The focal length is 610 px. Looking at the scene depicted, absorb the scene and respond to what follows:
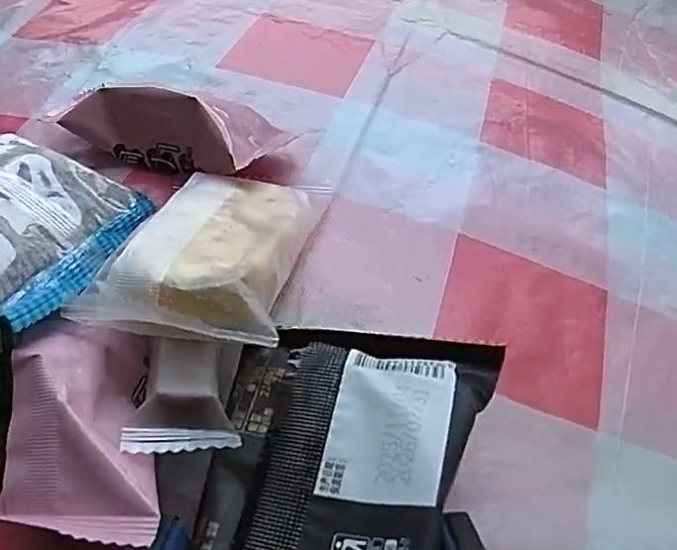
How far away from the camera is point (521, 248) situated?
202 mm

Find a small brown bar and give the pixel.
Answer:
[182, 388]

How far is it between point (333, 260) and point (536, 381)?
71 millimetres

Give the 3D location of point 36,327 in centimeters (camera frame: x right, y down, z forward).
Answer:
(-6.9, 1.0, 12.7)

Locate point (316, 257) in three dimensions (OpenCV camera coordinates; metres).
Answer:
(-0.007, -0.006, 0.187)

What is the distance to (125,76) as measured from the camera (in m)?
0.236

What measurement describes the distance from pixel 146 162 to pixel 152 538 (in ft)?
0.444

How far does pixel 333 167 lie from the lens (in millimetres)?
213

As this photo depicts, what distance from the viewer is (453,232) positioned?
0.661ft

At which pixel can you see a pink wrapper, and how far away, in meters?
[72,437], 0.113 meters

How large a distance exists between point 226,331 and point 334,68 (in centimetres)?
15.6

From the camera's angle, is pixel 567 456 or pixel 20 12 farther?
pixel 20 12

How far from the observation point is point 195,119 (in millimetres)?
191

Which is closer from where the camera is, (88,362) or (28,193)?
(88,362)

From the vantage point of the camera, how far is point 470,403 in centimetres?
13.0

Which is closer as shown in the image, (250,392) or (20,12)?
(250,392)

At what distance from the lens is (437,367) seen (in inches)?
5.29

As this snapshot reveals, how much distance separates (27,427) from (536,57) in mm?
277

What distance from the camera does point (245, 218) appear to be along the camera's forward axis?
16.7cm
